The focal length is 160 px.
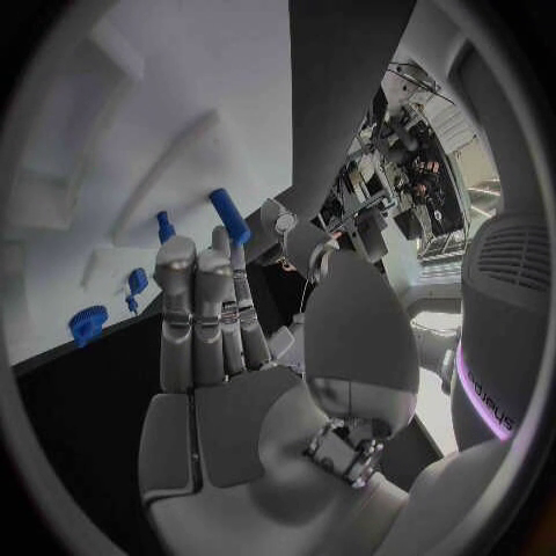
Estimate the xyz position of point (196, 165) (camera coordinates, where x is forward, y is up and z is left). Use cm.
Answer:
(8.8, 6.1, 5.3)

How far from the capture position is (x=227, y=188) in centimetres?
13.7

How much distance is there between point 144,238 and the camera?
109 mm

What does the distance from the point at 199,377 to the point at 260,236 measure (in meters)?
0.354

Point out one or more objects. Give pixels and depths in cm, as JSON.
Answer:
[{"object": "blue peg", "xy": [231, 217], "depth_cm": 12.1}]

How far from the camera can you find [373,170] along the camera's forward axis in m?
1.142

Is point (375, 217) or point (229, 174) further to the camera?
point (375, 217)

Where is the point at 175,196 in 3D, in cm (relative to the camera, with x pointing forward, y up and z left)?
(9.8, 4.9, 7.5)

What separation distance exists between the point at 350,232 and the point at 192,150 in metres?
1.262

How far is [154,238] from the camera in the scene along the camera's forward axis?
12.1 cm

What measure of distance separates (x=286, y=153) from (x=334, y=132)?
0.070m

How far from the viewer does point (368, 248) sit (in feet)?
3.788

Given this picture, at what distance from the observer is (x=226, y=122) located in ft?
0.247

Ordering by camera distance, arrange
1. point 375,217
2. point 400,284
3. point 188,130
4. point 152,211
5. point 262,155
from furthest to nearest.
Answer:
point 400,284, point 375,217, point 262,155, point 152,211, point 188,130

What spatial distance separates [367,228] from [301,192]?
3.820 ft

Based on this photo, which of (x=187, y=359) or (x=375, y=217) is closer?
(x=187, y=359)

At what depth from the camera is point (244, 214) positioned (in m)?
0.222

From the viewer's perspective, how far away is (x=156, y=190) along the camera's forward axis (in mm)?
80
